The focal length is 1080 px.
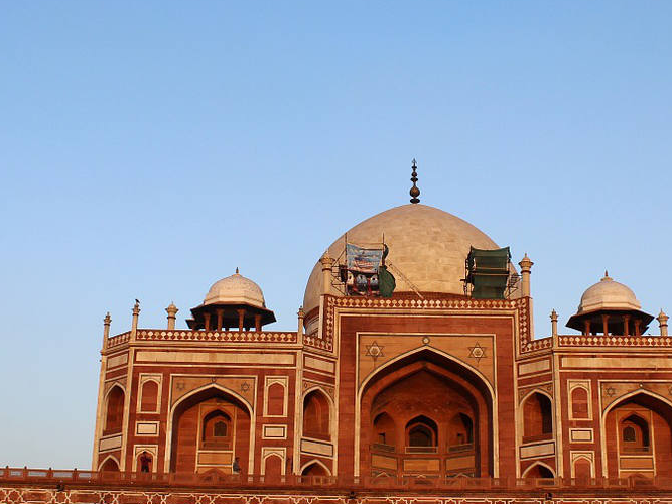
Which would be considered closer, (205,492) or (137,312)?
(205,492)

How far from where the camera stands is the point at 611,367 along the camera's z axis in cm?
3487

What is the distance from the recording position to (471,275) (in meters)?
39.9

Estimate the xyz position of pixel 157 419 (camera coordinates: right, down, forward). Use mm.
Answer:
(-5629, 5316, 34290)

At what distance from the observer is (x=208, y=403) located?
35.2 meters

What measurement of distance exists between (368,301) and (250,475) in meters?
9.77

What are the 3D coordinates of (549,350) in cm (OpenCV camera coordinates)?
(706, 325, 3527)

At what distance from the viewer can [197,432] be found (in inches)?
1384

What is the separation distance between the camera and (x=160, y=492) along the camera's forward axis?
28.3 m

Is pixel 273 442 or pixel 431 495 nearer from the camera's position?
pixel 431 495

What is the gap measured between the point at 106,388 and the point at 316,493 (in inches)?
415

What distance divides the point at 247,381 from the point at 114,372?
4538 millimetres

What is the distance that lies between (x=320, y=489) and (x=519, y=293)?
13433 mm

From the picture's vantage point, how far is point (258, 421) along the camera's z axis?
3415cm

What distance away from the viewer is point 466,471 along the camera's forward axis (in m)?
37.0

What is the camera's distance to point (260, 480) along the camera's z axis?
93.1ft

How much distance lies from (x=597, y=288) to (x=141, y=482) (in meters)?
18.4

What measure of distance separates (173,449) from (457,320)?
10310 mm

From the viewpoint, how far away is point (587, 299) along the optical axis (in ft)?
127

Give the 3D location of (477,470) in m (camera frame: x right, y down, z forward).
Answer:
(4.80, 7.44, 36.32)
